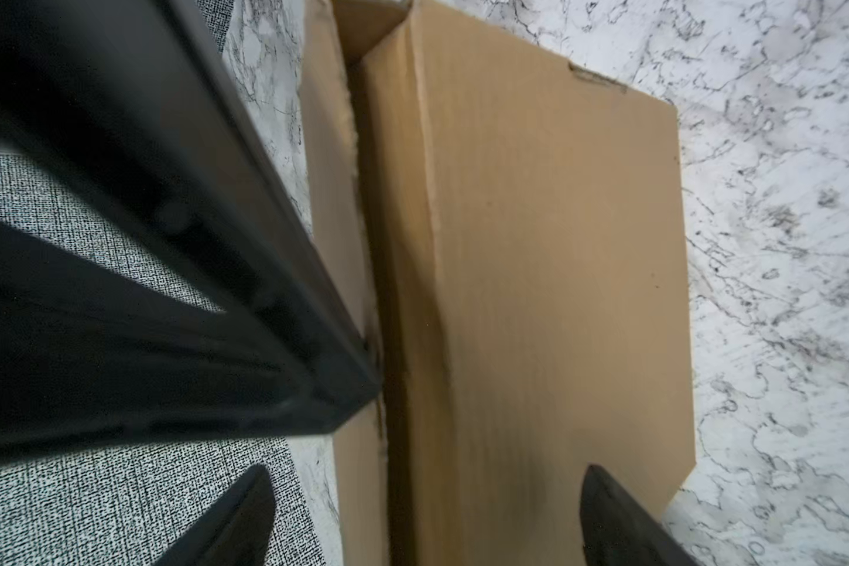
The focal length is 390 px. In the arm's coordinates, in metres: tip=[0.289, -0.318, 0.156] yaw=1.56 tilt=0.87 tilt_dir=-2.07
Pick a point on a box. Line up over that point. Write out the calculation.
Box: pixel (492, 165)
Spot straight below the gripper: (418, 484)
Error right in the image ≈ 0.009 m
Error up in the image ≈ 0.071 m
Image right, in the arm's axes = (cos(yaw), sin(yaw)) = (cos(1.56), sin(1.56)) = (0.011, 1.000)
Image up, in the arm's axes = (-sin(yaw), cos(yaw)) = (-1.000, 0.011)
Move = error right * image right + error up * image up = 0.009 * (0.011, 1.000) + 0.071 * (-1.000, 0.011) = (-0.071, 0.010) m
New position = tip + move = (0.289, -0.318) + (-0.071, 0.010) = (0.218, -0.308) m
Distance to move = sqrt((-0.071)^2 + 0.010^2) = 0.072 m
Lined up before the move (within 0.02 m)? 0.072 >= 0.02, so no
